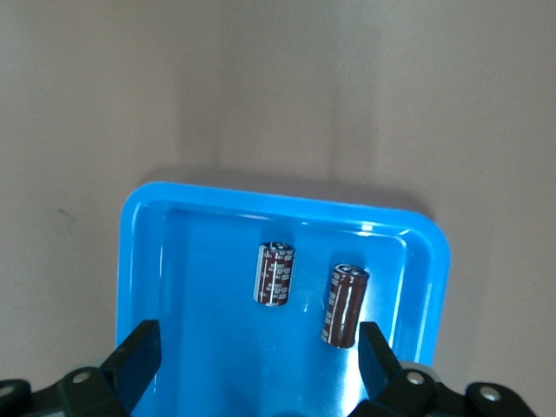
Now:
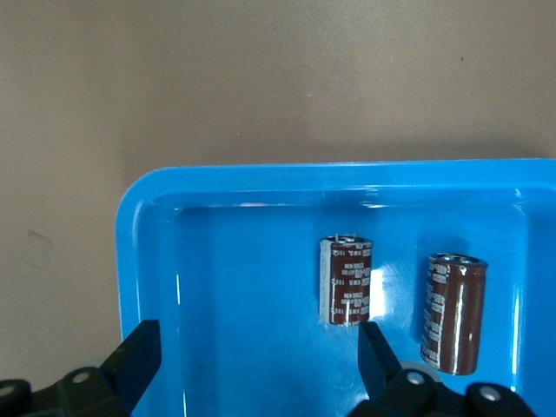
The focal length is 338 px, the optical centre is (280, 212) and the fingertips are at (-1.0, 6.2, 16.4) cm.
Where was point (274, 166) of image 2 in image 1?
[232, 191]
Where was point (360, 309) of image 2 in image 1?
[278, 295]
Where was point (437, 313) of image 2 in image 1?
[330, 305]
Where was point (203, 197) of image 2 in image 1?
[184, 205]
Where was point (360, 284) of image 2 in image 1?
[280, 278]
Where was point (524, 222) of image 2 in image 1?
[405, 250]
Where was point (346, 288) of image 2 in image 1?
[270, 280]
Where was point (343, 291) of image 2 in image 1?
[268, 282]
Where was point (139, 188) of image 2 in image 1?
[139, 193]
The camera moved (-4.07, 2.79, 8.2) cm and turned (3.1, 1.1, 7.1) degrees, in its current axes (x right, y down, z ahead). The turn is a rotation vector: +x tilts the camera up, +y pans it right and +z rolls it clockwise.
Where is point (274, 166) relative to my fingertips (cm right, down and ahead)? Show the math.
Match in image 1: (232, 191)
Lens distortion: small
Corrected for the turn = (232, 191) rotated by (-3.1, -1.1, -7.1) degrees = (224, 216)
Shift in x = 224 - 274 = -50 px
Pixels from centre = 224 - 280 = -56 px
Depth = (focal length · move right - pixels from centre · move ahead) / shift = (338 · (-4.07) - (-56) · 8.2) / (-50) = (-1375.66 - (-459.2)) / (-50) = -916.46 / (-50) = 18.3 cm
Right of the camera = (x - centre x) · depth / focal length = (274 - 280) · 18.3 / 338 = -0.3 cm
Down from the camera = (y - centre y) · depth / focal length = (166 - 212) · 18.3 / 338 = -2.5 cm
From the fingertips = (right, down, depth) - fingertips = (-0.3, -2.5, 18.3) - (-1.0, 6.2, 16.4) = (0.7, -8.7, 1.9) cm
Between the fingers? no
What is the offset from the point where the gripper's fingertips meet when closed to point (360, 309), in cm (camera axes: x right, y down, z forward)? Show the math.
Match in image 1: (278, 295)
Lens distortion: small
Corrected for the turn = (278, 295) rotated by (-3.1, -1.1, -7.1) degrees = (283, 315)
Shift in x = 283 - 360 = -77 px
Pixels from centre = 283 - 280 = 3 px
Depth = (focal length · move right - pixels from centre · move ahead) / shift = (338 · (-4.07) - 3 · 8.2) / (-77) = (-1375.66 - 24.6) / (-77) = -1400.26 / (-77) = 18.2 cm
Right of the camera = (x - centre x) · depth / focal length = (360 - 280) · 18.2 / 338 = 4.3 cm
Down from the camera = (y - centre y) · depth / focal length = (309 - 212) · 18.2 / 338 = 5.2 cm
From the fingertips = (right, down, depth) - fingertips = (4.3, 5.2, 18.2) - (-1.0, 6.2, 16.4) = (5.3, -1.0, 1.8) cm
Between the fingers? no
